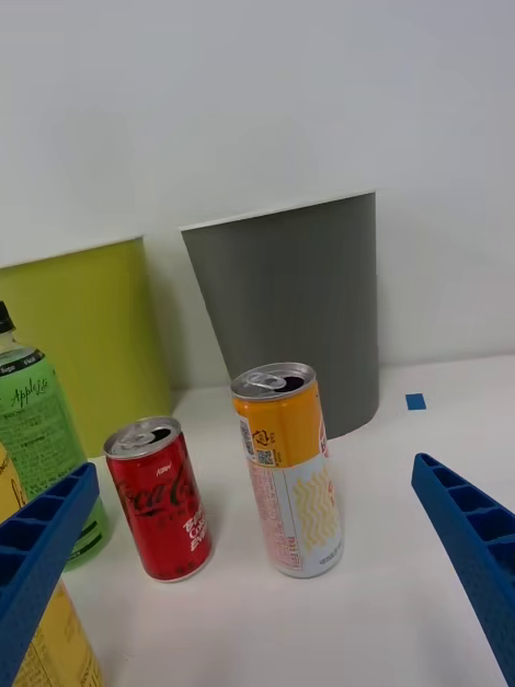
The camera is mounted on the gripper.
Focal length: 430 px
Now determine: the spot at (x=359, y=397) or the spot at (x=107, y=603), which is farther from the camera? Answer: The spot at (x=359, y=397).
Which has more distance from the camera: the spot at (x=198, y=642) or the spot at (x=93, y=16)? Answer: The spot at (x=93, y=16).
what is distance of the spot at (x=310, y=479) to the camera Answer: About 0.257 metres.
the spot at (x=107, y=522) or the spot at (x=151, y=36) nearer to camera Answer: The spot at (x=107, y=522).
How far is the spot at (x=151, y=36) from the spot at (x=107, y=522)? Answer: About 0.522 metres.
